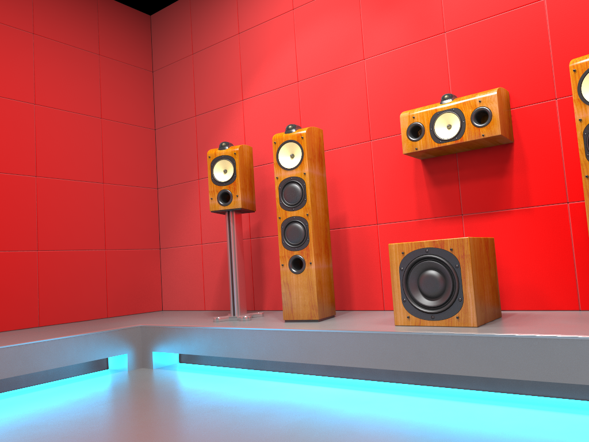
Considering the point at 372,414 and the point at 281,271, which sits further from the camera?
the point at 281,271

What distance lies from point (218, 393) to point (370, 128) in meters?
1.72

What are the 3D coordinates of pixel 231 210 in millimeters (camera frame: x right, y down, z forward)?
(-367, -62, 2973)

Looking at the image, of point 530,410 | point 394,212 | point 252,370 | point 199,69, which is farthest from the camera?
point 199,69

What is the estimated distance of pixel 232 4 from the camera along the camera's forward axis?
12.4ft

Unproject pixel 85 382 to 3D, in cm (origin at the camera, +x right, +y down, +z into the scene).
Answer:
(-110, 85, 269)

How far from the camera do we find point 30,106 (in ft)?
11.3

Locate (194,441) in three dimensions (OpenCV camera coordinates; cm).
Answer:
(-32, 71, 163)

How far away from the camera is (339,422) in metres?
1.74

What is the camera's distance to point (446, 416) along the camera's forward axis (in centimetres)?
173

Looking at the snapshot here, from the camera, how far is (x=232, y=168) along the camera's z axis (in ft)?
9.79

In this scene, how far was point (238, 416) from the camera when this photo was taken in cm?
188

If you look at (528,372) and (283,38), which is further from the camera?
(283,38)

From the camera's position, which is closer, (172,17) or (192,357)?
(192,357)

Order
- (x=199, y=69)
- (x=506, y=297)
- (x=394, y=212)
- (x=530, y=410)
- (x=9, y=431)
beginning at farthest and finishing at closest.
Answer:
(x=199, y=69)
(x=394, y=212)
(x=506, y=297)
(x=9, y=431)
(x=530, y=410)

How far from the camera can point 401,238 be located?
289 cm

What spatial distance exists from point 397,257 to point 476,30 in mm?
1337

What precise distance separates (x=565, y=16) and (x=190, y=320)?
2.58 meters

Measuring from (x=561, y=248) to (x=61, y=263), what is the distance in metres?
3.07

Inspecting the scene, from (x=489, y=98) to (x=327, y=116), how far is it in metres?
1.09

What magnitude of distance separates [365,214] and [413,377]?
3.62 feet

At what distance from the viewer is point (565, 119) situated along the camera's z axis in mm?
2407

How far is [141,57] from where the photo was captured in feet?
13.9
